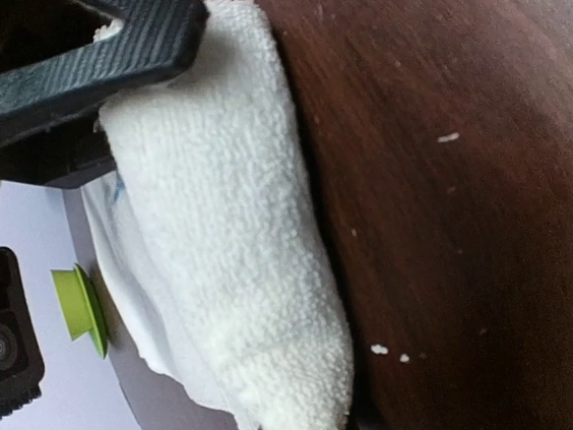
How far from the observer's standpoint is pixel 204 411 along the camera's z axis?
18.1 centimetres

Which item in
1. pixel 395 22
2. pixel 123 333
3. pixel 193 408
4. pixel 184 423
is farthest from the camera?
pixel 123 333

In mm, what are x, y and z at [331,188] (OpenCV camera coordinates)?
(11, -6, 80)

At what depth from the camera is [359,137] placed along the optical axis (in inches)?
2.84

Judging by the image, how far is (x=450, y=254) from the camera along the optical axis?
60 mm

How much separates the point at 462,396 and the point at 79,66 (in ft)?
0.338

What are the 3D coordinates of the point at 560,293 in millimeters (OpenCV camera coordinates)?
(47, 13, 45)

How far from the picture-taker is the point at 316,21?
75 mm

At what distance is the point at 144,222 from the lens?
0.070 meters

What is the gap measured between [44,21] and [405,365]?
137mm

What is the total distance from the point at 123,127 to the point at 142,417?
482mm

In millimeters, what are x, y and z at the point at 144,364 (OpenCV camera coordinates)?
(-131, 134, 275)

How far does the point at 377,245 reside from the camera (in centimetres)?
7.3

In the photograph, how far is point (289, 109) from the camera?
0.077 m

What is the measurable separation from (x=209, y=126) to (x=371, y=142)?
0.034 meters

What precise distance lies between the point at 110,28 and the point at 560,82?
81 millimetres

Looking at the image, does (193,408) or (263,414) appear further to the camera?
(193,408)

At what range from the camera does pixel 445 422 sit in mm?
64

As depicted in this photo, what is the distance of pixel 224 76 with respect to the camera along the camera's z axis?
7.0 centimetres

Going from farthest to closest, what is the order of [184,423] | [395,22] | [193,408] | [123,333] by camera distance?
1. [123,333]
2. [184,423]
3. [193,408]
4. [395,22]

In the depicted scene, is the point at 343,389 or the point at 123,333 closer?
the point at 343,389

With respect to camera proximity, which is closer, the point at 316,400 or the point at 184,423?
the point at 316,400

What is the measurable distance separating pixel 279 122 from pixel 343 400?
0.063 metres
